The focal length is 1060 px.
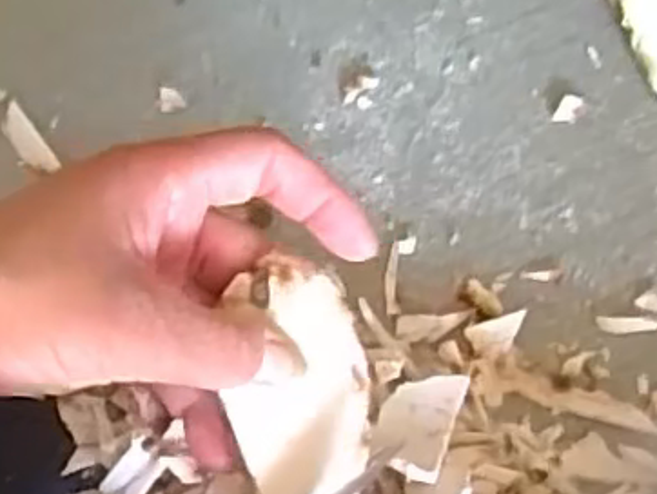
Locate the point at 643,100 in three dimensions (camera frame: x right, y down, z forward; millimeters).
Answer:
(127, -58, 452)

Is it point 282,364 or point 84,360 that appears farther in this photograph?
point 282,364

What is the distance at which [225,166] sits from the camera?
0.957ft

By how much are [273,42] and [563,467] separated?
211 millimetres

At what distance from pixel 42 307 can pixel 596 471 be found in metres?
0.217

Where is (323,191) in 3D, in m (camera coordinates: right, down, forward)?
(-0.002, -0.016, 0.311)

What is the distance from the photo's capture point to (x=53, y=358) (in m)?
0.255

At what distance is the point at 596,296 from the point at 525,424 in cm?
6.0

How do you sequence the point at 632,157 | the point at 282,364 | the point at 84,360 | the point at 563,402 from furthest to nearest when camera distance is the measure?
the point at 632,157, the point at 563,402, the point at 282,364, the point at 84,360

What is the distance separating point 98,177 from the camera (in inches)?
10.72

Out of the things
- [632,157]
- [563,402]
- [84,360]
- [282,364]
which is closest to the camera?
[84,360]

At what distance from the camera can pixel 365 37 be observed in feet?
1.492

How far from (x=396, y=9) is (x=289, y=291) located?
19.9 centimetres

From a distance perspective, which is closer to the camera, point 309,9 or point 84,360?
point 84,360

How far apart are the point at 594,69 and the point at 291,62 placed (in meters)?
0.125

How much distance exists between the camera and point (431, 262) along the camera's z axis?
412 millimetres

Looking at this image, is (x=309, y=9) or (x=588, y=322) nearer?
(x=588, y=322)

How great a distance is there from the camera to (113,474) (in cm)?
34.4

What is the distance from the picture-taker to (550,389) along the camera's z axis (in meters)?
0.392

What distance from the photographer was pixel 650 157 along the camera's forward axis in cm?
44.2

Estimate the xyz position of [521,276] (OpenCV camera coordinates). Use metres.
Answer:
(0.073, 0.012, 0.412)

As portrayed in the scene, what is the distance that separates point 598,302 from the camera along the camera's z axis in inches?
16.17
